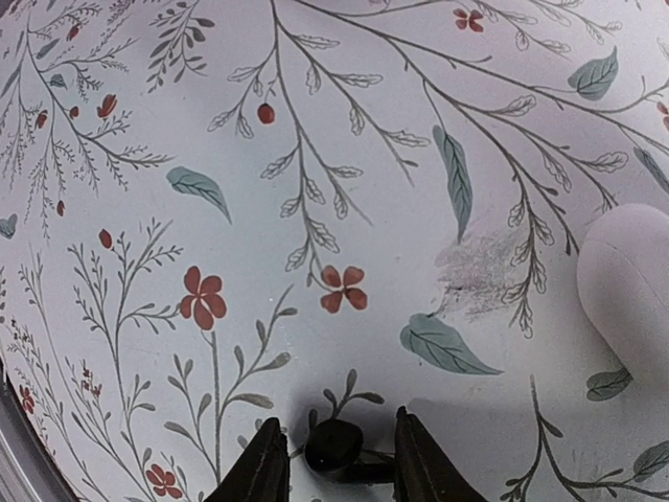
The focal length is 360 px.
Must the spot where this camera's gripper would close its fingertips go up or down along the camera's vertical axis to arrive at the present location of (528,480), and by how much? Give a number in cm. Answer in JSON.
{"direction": "down", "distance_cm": 2.2}

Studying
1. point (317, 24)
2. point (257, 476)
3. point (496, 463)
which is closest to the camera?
point (257, 476)

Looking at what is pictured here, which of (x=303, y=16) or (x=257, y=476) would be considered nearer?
(x=257, y=476)

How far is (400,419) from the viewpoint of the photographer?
92 millimetres

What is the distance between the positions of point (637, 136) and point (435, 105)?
7.6 cm

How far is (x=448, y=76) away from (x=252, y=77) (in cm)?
6.7

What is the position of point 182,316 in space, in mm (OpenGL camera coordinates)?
(-51, -22, -110)

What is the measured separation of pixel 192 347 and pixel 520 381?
103 mm

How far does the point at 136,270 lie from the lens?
115 millimetres

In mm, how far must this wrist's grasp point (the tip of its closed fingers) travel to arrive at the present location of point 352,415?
7

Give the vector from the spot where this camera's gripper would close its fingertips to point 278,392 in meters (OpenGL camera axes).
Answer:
(-0.019, 0.008, -0.009)

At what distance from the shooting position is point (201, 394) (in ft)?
0.348

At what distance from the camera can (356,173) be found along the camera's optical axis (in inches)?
4.11

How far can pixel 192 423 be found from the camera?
0.106m

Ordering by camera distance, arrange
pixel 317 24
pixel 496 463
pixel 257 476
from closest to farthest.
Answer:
1. pixel 257 476
2. pixel 496 463
3. pixel 317 24

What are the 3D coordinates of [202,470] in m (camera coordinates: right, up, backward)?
(-0.047, -0.078, -0.104)

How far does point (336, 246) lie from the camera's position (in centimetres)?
10.3

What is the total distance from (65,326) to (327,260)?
0.118m

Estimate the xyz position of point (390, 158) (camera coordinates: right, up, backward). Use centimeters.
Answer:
(1.6, 2.7, -10.3)

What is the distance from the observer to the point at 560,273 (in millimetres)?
92

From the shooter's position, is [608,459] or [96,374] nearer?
[608,459]

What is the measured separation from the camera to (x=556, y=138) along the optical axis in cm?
9.5

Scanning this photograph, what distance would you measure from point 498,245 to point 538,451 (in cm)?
6.7

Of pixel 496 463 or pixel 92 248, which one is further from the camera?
pixel 92 248

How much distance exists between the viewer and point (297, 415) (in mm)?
101

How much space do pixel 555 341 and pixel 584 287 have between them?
21 millimetres

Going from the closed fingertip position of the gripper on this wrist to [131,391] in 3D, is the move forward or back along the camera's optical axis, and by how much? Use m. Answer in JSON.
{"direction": "forward", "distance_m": 0.018}
